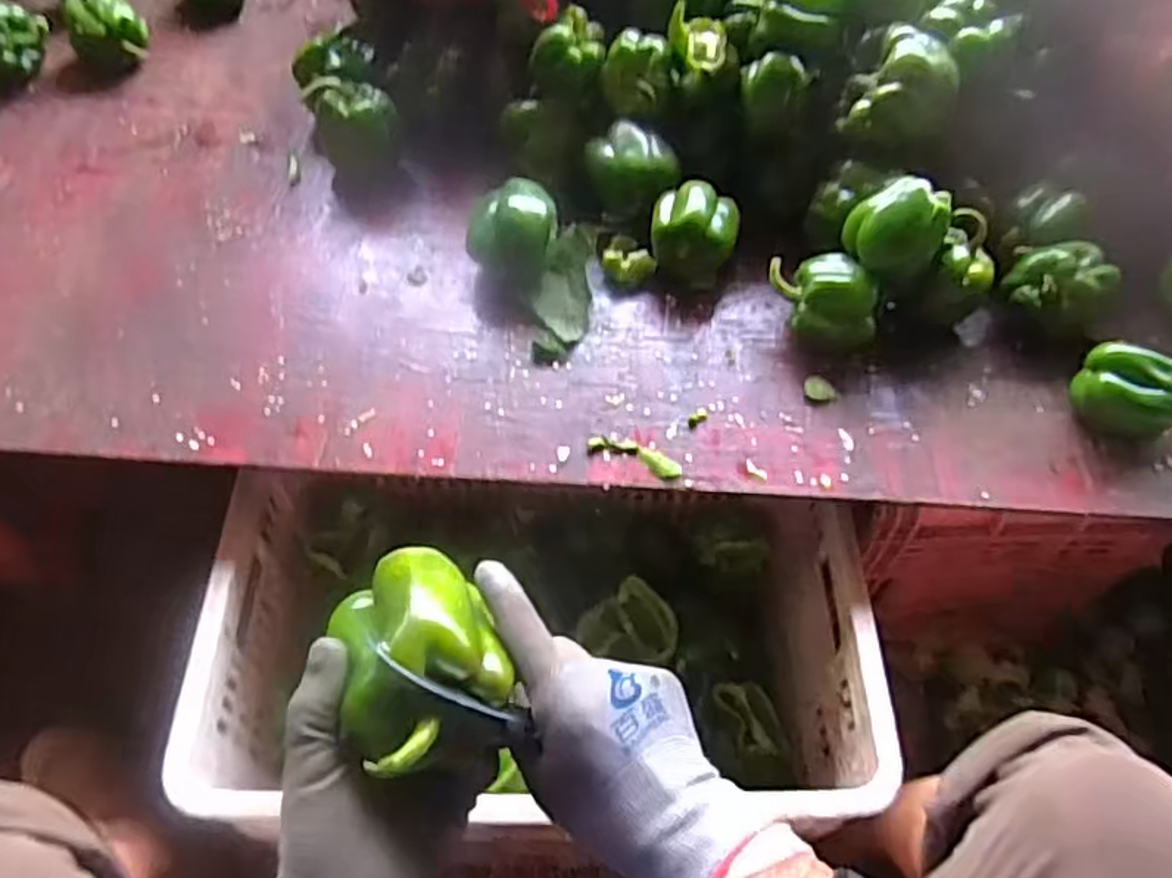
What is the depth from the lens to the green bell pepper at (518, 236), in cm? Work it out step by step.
Opposite edges: (532, 180), (493, 273)
Actual size across the view ≈ 8.8 cm
Size in pixels = √((532 - 493)² + (273 - 180)²) = 101 px
Focal length ≈ 850 px
Distance from the camera = focal length × actual size / size in pixels = 850 × 8.8 / 101 = 74.1 cm
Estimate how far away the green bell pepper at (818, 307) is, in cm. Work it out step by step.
Opposite edges: (771, 285), (878, 285)
Actual size across the view ≈ 8.9 cm
Size in pixels = 878 - 771 = 107 px
Distance from the camera = focal length × actual size / size in pixels = 850 × 8.9 / 107 = 70.7 cm
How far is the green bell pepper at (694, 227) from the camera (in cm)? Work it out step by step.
Opposite edges: (694, 179), (694, 288)
Actual size across the view ≈ 9.6 cm
Size in pixels = 288 - 179 = 109 px
Distance from the camera = focal length × actual size / size in pixels = 850 × 9.6 / 109 = 74.9 cm
